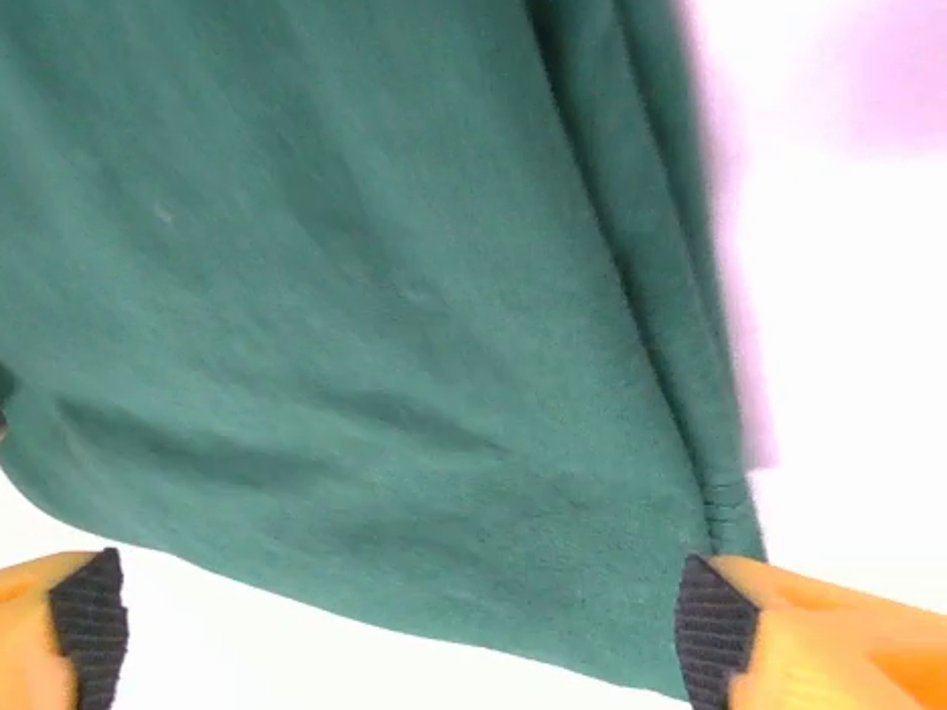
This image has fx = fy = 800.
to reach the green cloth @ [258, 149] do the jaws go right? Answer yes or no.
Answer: No.
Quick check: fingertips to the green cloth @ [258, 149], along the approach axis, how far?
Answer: 8.5 centimeters.
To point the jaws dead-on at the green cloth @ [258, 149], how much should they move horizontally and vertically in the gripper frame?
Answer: 2.8 centimeters to the left, 2.9 centimeters up.
